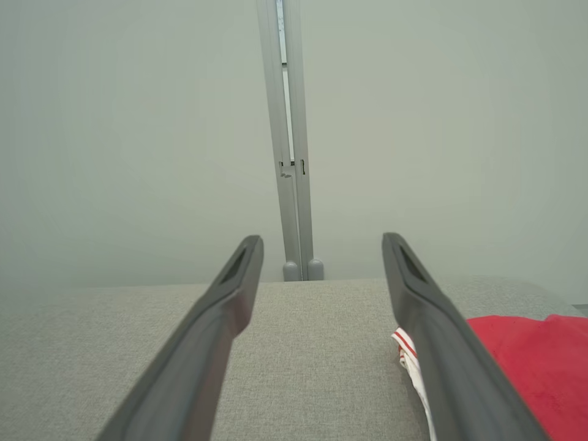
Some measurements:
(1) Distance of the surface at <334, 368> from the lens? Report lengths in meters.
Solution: 0.313 m
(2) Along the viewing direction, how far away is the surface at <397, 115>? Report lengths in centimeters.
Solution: 63.2 cm
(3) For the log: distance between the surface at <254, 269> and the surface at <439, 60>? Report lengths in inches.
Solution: 26.2 in
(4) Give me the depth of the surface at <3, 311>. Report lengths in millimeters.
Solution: 473 mm
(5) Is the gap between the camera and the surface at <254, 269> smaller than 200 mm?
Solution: yes
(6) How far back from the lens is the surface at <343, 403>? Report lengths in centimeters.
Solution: 27.6 cm
